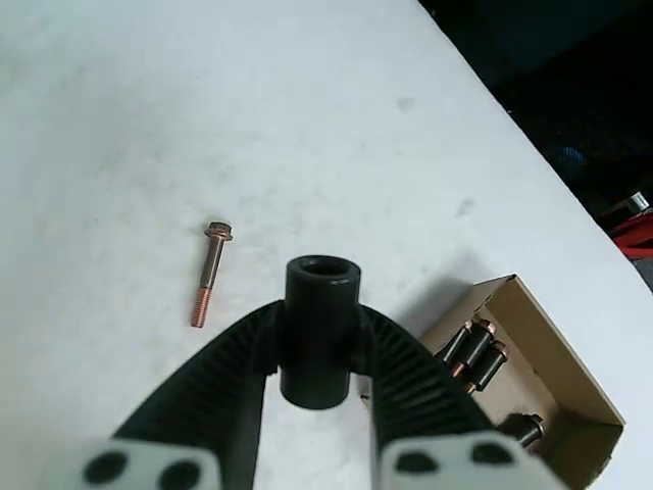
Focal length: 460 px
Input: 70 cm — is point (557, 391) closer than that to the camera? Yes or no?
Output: Yes.
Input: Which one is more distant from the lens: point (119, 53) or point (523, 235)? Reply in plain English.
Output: Between point (119, 53) and point (523, 235), the object deeper in the scene is point (523, 235).
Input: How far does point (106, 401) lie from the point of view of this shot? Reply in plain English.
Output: Seen from the camera, point (106, 401) lies at a depth of 28.4 cm.
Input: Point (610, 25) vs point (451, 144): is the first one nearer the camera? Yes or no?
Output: Yes.
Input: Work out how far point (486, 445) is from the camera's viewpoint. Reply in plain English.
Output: Point (486, 445) lies at roughly 7.9 cm from the camera.
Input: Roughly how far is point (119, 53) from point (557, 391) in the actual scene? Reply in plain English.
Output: In the real scene, point (119, 53) and point (557, 391) are separated by 43.1 cm, point to point.
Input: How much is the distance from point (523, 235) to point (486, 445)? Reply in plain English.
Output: Point (486, 445) lies at a distance from point (523, 235) of about 39.0 cm.
